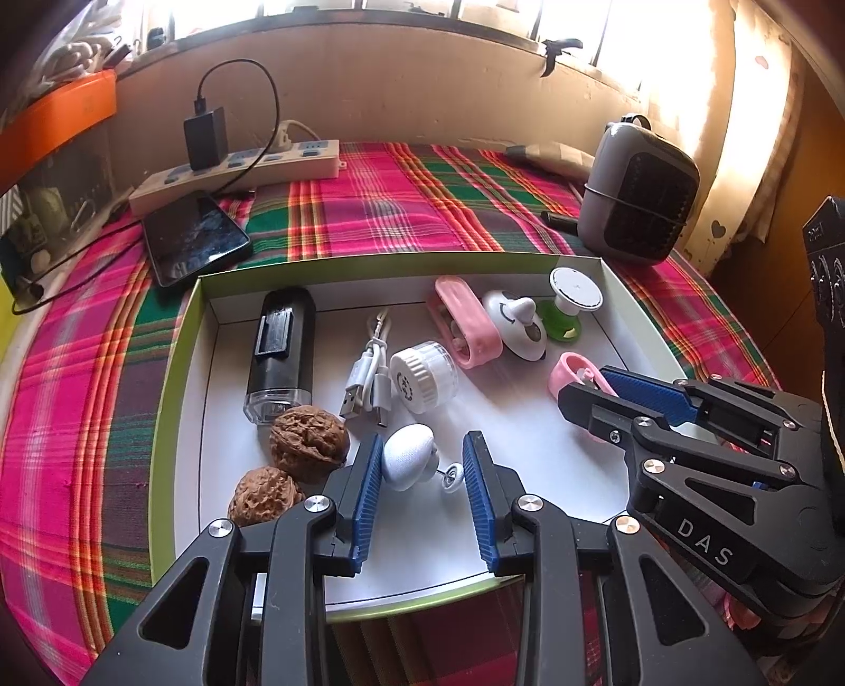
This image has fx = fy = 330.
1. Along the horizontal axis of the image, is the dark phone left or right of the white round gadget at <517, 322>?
Left.
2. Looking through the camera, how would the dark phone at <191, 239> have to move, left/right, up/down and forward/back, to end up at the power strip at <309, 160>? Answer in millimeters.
Right by 64 mm, up by 108 mm and forward by 78 mm.
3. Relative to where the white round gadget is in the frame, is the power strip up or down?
Up.
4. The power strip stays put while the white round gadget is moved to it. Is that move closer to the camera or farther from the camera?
Farther.
